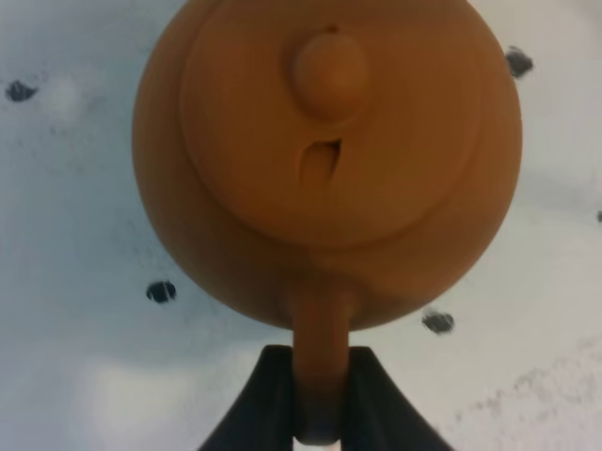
Q: Tell me how far into the scene the surface at (22, 149) sits, measured from the camera. Answer in a sentence.
A: The surface at (22, 149) lies at roughly 17.6cm from the camera.
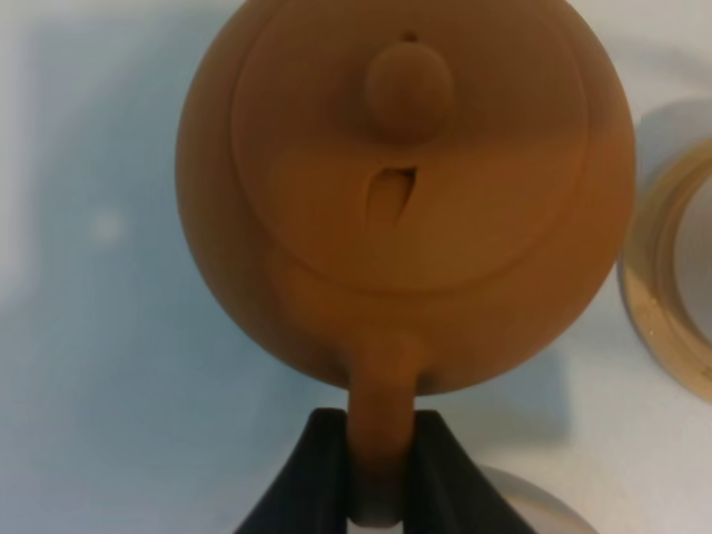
Q: Tell me how far into the scene the surface at (67, 236) sits, measured from the camera. Answer in a sentence.
A: The surface at (67, 236) lies at roughly 18.2cm from the camera.
